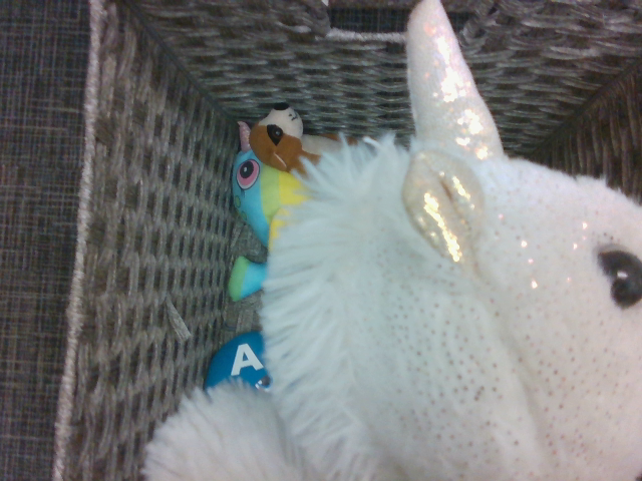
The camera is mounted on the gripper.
From the viewpoint of this shot, is the point at x=4, y=37 under 10 inches away? Yes or no?
Answer:
No.
How far back from the lens is the point at x=34, y=315?
Answer:
17.5 inches.
Quick one: depth of the point at x=30, y=275?
Answer:
17.5 inches.
distance from camera to the point at x=60, y=262?
Answer:
17.6 inches.
How far into the scene is the point at x=22, y=398, counting from the camera?
Answer:
17.3 inches.
What distance separates the point at x=21, y=120 from the camera?
Answer:
17.8 inches.
Give the depth of the point at x=45, y=266 relative to the camera.
Answer:
17.6 inches.
Length of the straight line joining the point at x=21, y=120 and the point at x=4, y=37?
Answer:
2.5 inches.
